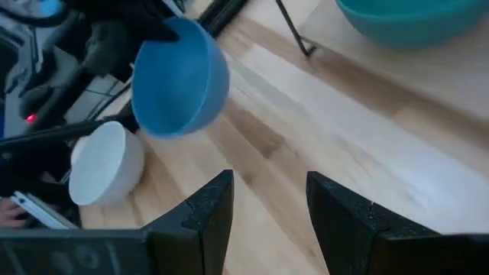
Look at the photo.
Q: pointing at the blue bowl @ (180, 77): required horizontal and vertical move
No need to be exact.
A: Left 10 centimetres, up 1 centimetre.
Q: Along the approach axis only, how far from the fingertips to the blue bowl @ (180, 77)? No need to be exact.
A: About 27 centimetres.
